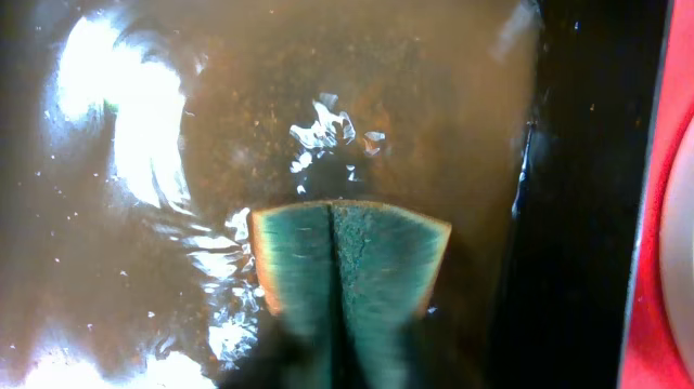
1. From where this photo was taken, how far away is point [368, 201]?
About 0.107 m.
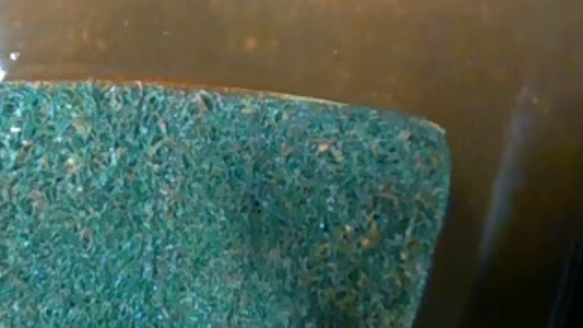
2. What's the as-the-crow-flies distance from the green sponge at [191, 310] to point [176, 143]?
About 0.021 m.
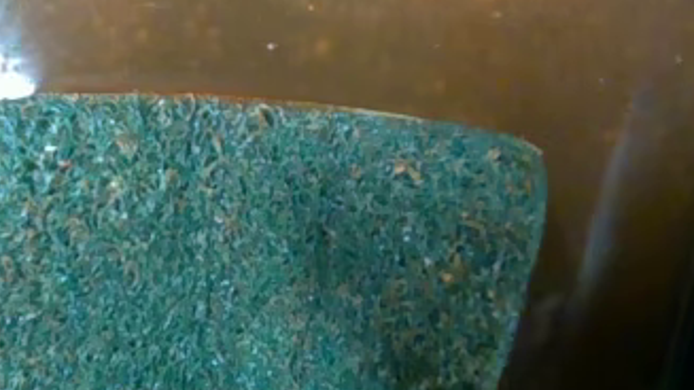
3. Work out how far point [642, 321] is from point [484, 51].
About 0.043 m.
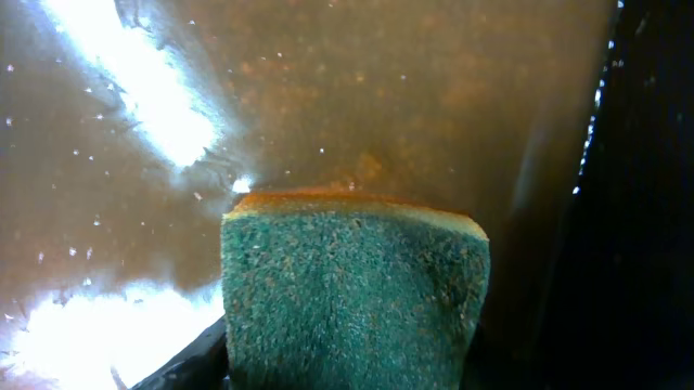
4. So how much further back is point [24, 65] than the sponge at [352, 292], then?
About 0.021 m.
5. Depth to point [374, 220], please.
About 0.065 m.
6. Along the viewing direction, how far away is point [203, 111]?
About 0.091 m.
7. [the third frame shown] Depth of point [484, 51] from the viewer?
About 0.096 m.
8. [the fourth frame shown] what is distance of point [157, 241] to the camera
About 0.094 m.
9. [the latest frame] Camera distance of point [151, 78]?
About 0.089 m.
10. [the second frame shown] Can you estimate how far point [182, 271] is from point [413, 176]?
About 0.031 m.
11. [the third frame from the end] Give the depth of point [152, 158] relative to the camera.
About 0.073 m.
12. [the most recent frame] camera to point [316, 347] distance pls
About 0.069 m.
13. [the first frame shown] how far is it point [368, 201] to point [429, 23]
About 0.060 m.
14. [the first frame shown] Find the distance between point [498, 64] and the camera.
About 0.109 m.
